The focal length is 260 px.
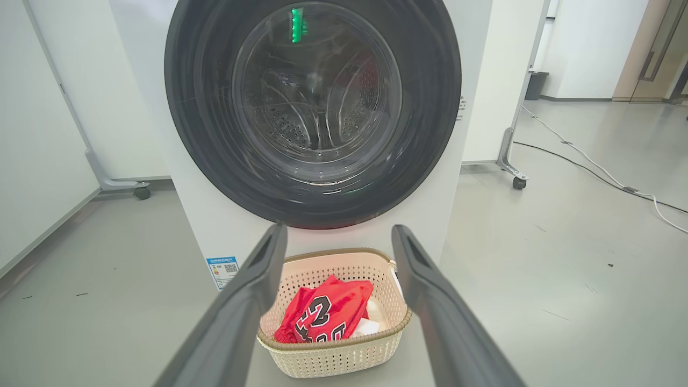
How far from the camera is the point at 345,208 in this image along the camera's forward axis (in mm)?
529

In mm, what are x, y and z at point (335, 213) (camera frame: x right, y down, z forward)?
(-18, 16, 530)

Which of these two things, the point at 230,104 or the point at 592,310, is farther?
the point at 592,310

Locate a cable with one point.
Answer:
(591, 160)

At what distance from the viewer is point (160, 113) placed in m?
0.470

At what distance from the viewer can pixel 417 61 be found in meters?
0.430

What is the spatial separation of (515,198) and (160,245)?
138.2cm

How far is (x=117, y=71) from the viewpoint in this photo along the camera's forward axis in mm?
902

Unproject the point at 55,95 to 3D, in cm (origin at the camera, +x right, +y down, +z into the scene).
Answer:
(-104.3, -40.0, 88.0)

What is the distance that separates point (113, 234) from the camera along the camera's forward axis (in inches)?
32.65

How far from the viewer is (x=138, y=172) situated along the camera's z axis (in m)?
1.105

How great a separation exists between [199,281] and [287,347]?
0.384 meters

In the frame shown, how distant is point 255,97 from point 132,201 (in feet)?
2.851

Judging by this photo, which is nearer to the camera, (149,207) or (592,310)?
(592,310)

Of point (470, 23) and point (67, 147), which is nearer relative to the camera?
point (470, 23)

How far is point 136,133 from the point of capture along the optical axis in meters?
1.023

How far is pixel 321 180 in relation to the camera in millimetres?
527

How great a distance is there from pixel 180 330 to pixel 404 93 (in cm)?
66.0
